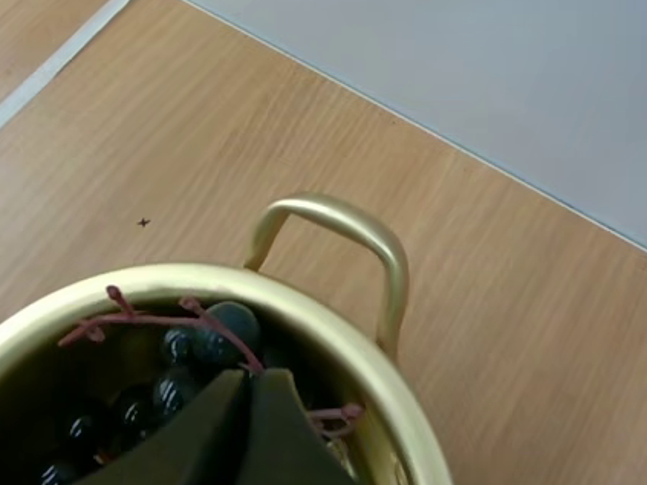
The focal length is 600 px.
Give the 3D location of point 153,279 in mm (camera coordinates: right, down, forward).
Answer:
(-53, 11, 183)

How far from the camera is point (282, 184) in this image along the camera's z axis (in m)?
0.281

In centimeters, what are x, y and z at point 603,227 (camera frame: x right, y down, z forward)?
(12.6, -0.7, 26.7)

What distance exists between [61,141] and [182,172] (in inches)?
2.58

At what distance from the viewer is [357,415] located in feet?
0.575

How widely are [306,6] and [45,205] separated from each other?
172 mm

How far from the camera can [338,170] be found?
0.283 m

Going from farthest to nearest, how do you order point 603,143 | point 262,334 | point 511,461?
point 603,143
point 511,461
point 262,334

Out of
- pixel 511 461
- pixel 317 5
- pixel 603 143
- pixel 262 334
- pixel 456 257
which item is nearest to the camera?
pixel 262 334

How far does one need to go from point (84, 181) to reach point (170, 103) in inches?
2.30

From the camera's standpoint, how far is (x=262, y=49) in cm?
31.5

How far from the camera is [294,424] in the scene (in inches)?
3.68

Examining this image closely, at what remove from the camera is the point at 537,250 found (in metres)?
0.264

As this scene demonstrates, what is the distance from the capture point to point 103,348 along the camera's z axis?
19.0 cm

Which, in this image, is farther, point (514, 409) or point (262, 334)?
point (514, 409)

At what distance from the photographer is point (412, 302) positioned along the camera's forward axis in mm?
256

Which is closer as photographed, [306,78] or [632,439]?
[632,439]

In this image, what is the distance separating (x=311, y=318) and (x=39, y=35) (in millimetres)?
253

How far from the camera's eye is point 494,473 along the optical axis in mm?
227

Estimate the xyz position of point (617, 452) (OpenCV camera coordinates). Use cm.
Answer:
(11.3, 8.1, 22.8)

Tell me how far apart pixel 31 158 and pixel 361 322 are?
18.1 cm

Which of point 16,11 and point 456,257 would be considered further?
point 16,11

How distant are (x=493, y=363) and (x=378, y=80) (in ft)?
0.494
